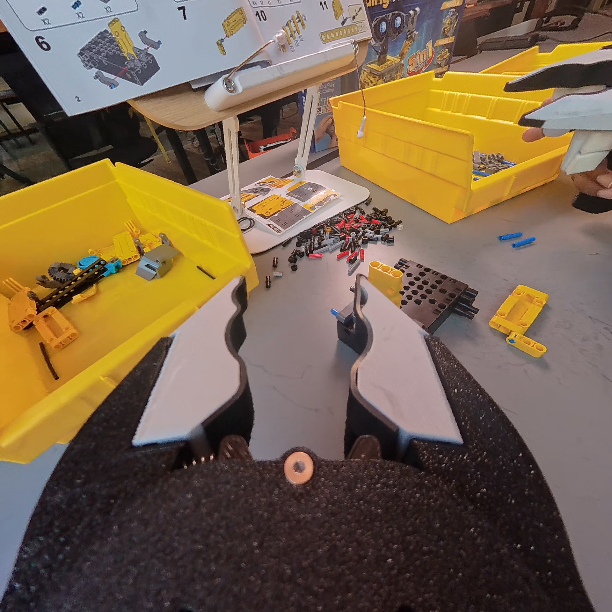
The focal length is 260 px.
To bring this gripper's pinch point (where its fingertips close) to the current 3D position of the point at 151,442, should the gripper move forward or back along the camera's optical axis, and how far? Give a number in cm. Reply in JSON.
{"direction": "back", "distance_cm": 9.2}

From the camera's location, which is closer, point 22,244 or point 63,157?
point 22,244

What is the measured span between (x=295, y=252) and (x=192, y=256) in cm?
12.9

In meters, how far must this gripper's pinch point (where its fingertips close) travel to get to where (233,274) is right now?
0.10

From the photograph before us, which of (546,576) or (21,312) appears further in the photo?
(21,312)

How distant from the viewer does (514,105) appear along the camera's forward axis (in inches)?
14.44

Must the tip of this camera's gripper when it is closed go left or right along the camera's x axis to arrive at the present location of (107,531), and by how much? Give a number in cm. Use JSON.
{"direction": "left", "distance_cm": 3.5}

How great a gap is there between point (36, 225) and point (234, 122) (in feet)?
0.92

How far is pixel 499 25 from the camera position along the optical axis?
2.85 m

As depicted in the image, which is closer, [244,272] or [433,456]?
[433,456]

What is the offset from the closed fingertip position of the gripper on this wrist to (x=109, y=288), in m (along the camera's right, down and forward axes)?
(-0.242, -0.007, 0.163)

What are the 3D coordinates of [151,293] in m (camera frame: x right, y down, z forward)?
(-0.180, -0.015, 0.300)

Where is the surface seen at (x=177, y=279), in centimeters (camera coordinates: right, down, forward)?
(-15.6, -3.3, 31.2)

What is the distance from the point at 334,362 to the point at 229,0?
0.30m

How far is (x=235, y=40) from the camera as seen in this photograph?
21.3 cm

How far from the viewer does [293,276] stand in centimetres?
29.5

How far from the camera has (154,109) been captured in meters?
0.20

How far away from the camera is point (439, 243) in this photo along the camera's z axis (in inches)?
11.78

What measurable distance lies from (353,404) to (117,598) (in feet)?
0.19

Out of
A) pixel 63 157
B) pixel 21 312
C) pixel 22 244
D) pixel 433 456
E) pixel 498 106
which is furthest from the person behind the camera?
pixel 63 157

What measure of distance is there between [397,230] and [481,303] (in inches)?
5.47

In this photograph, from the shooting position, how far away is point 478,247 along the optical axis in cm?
28.5

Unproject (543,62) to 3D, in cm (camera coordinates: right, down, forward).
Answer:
(43.7, -44.7, 47.2)

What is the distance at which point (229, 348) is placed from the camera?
0.09 meters

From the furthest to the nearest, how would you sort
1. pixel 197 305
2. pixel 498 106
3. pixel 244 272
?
pixel 498 106 > pixel 244 272 > pixel 197 305

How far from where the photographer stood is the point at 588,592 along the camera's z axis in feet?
0.39

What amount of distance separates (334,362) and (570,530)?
0.15 metres
